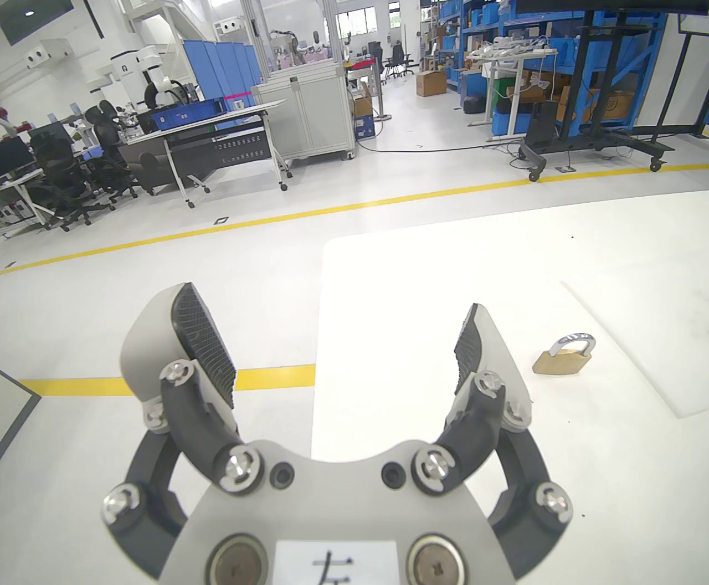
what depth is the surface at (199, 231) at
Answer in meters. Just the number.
2.44
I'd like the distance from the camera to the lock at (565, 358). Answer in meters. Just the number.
0.25
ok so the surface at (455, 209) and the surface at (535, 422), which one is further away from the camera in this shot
surface at (455, 209)
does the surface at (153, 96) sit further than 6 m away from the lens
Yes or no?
No
